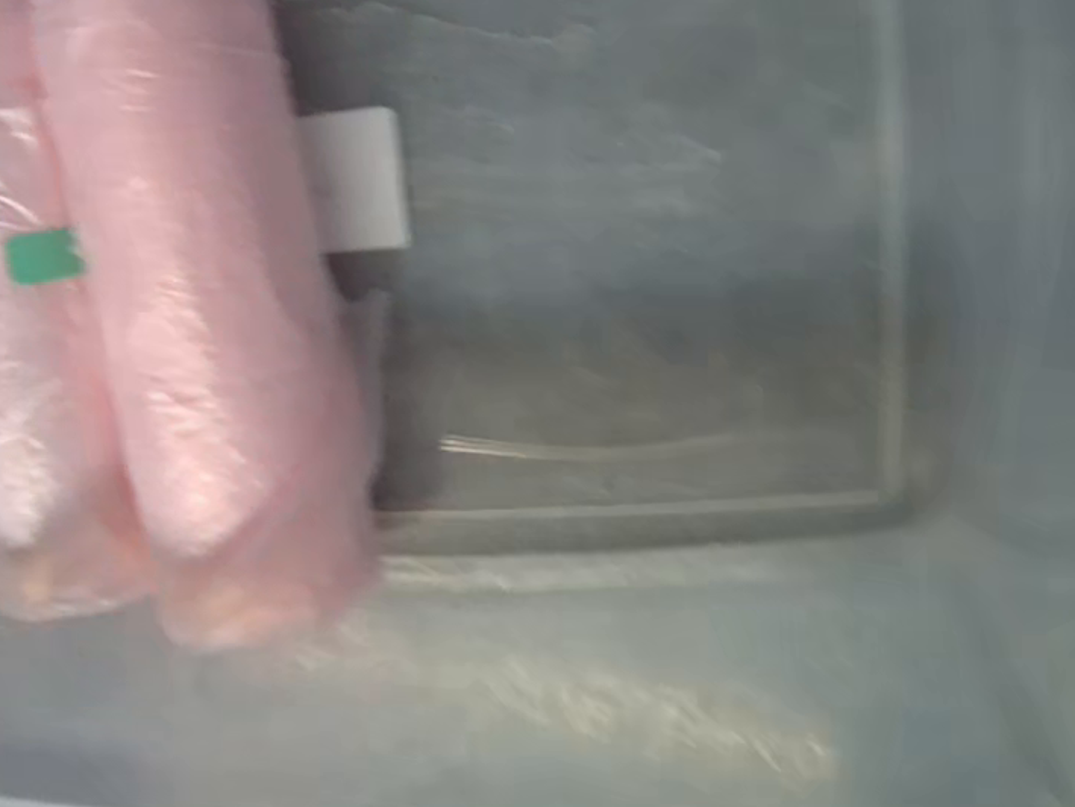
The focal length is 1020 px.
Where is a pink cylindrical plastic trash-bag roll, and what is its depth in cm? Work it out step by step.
Pixel: (238, 396)
Edges: (99, 318), (325, 266)
Size in pixels = √((325 - 99)² + (318 - 266)²) = 232 px
Actual size ≈ 4.8 cm
Depth = focal length · actual size / size in pixels = 1020 · 4.8 / 232 = 21.1 cm
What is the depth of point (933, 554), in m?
0.22
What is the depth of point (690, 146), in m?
0.22
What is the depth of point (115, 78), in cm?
19.7
